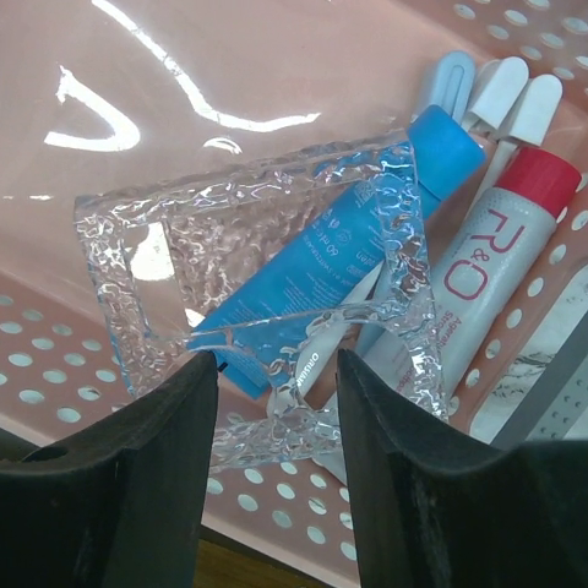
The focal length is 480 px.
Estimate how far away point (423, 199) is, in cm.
17.3
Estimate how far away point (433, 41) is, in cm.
19.7
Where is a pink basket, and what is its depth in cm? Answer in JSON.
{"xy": [39, 103], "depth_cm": 21.3}
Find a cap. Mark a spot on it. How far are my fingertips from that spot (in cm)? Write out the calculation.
Where the fingertips would meet: at (276, 360), depth ≈ 14.9 cm
Cap: at (538, 174), depth ≈ 18.1 cm
Forward = object depth − fingertip depth = 18.1 − 14.9 = 3.2 cm
Right of the fingertips ≈ 9.8 cm
Down from the fingertips ≈ -6.6 cm
Straight-line distance = √(forward² + right² + down²) = √(3.2² + 9.8² + (-6.6)²) = 12.2 cm
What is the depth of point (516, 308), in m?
0.197
